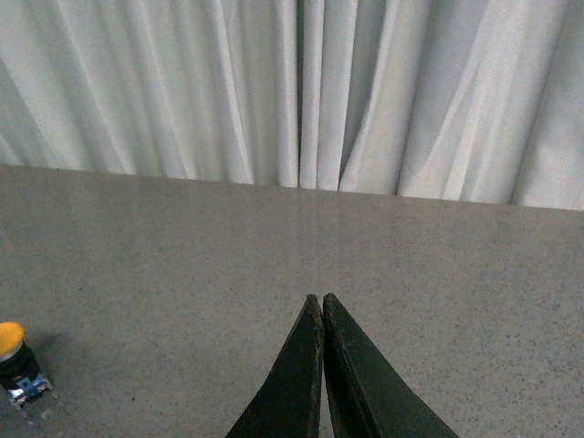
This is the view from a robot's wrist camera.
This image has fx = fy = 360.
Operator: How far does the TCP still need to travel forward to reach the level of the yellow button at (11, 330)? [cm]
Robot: Roughly 14.5 centimeters
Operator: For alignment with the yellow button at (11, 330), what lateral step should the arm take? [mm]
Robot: 250 millimeters left
